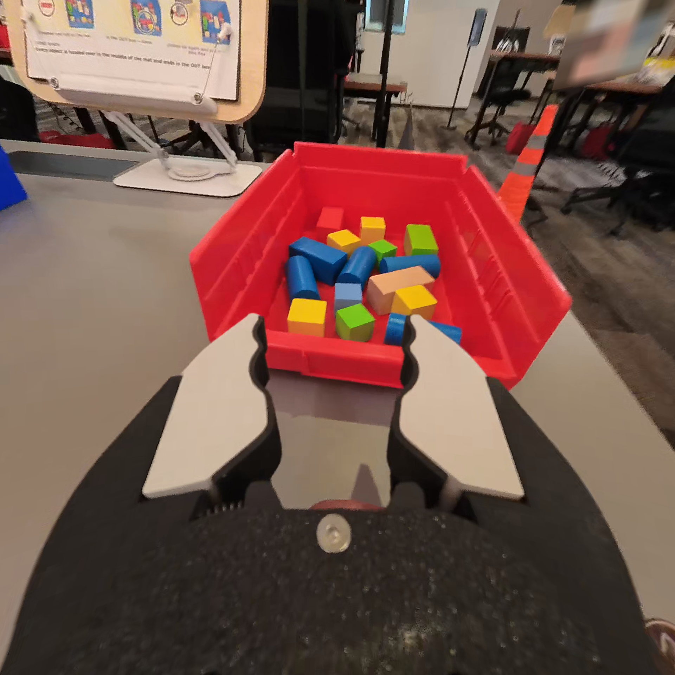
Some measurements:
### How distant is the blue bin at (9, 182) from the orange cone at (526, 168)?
Around 1.942 meters.

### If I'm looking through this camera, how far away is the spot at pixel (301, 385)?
Around 0.229 meters.

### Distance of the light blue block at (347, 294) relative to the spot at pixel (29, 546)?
Around 0.259 meters.

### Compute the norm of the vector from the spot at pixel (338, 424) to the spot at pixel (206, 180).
Around 0.520 meters.

